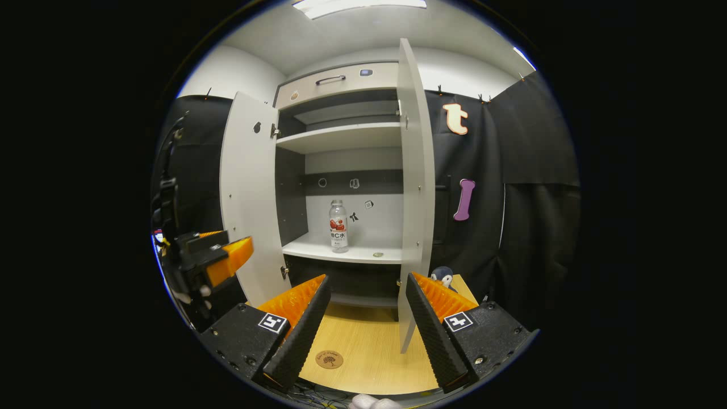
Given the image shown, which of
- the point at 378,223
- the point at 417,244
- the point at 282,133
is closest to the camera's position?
the point at 417,244

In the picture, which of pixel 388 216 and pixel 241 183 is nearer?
pixel 241 183

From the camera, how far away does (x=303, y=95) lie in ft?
1.678

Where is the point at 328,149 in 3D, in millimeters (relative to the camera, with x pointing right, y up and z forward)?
(-166, 311, 768)

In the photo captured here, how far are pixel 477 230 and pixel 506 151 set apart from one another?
731 mm

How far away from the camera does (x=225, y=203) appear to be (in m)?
0.404

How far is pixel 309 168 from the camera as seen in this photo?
85.9 centimetres

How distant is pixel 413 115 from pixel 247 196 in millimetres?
537

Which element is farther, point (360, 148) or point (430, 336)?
point (360, 148)

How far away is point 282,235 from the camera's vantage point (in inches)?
26.90

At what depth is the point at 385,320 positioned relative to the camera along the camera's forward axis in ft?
2.026

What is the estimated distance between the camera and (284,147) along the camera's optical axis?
2.206 feet

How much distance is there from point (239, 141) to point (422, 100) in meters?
0.529

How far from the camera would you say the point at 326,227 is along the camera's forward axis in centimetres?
87.5

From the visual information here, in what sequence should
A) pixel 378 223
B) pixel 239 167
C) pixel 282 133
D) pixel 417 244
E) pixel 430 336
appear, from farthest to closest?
pixel 378 223
pixel 282 133
pixel 239 167
pixel 417 244
pixel 430 336

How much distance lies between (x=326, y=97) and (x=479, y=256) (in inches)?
58.09

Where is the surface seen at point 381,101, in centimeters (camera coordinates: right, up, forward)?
(6.2, 45.3, 55.4)

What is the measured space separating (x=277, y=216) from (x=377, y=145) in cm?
52.9

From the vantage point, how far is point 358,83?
45.5cm

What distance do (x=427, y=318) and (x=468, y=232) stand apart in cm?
122.9

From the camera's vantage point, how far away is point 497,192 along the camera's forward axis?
1060 millimetres

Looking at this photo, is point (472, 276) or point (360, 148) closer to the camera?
point (360, 148)

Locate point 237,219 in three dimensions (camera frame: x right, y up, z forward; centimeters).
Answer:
(-39.2, -3.7, 44.8)
